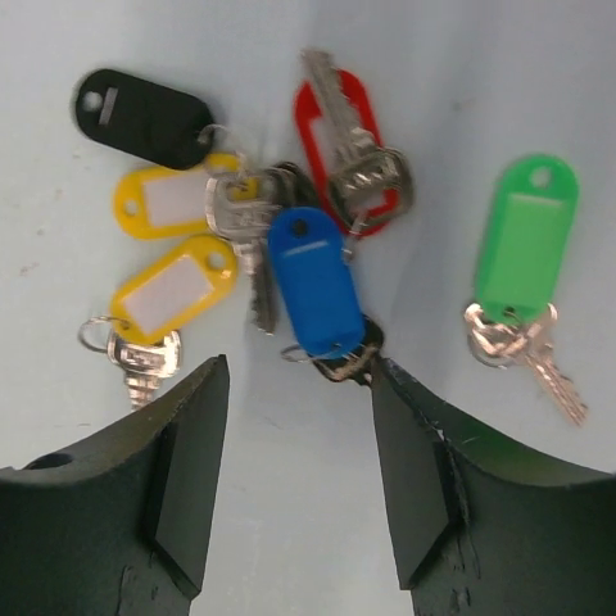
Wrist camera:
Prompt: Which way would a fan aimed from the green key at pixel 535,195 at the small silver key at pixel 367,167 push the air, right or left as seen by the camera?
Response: left

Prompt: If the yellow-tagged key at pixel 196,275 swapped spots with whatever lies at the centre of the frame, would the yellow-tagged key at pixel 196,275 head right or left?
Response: right

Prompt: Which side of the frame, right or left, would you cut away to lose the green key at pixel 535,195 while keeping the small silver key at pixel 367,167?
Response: right

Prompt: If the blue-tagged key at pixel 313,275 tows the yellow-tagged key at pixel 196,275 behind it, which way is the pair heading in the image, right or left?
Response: right

